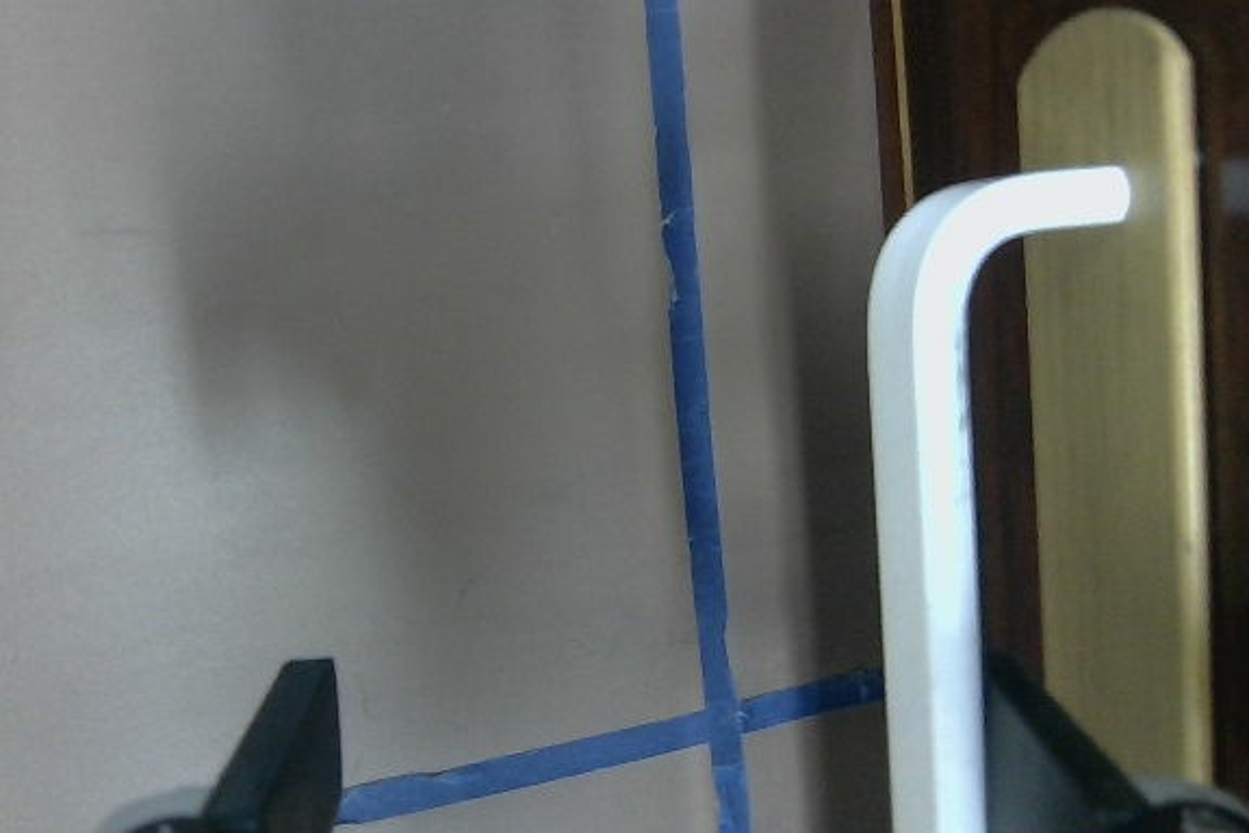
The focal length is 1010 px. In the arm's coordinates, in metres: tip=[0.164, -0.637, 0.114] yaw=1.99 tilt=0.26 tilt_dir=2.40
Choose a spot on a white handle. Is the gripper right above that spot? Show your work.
White handle: pixel (933, 257)
Spot straight below the gripper: (505, 524)
Offset right in the picture ~ 0.040 m
Offset up in the picture ~ 0.065 m
Picture right, in the arm's axes = (cos(yaw), sin(yaw)) = (cos(1.99), sin(1.99)) = (-0.407, 0.913)
Picture up, in the arm's axes = (-sin(yaw), cos(yaw)) = (-0.913, -0.407)
Move = offset right * picture right + offset up * picture up = 0.040 * (-0.407, 0.913) + 0.065 * (-0.913, -0.407) = (-0.076, 0.010) m
Goal = tip + move = (0.164, -0.637) + (-0.076, 0.010) = (0.088, -0.627) m
Distance to move = sqrt((-0.076)**2 + 0.010**2) = 0.077 m
Lined up (within 0.02 m)? 0.077 >= 0.02, so no
